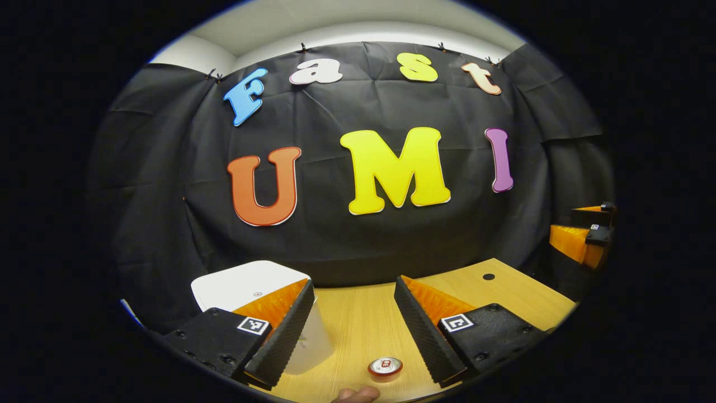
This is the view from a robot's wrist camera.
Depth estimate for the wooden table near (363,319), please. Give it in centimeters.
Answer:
Close to 44.2 centimeters.
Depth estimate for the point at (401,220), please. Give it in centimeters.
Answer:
Close to 55.2 centimeters.
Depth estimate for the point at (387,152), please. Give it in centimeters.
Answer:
Close to 53.4 centimeters.
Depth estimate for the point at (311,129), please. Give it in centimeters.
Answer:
Close to 56.2 centimeters.
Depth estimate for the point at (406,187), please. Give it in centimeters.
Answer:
Close to 53.7 centimeters.
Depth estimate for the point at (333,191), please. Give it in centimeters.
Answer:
Close to 55.3 centimeters.
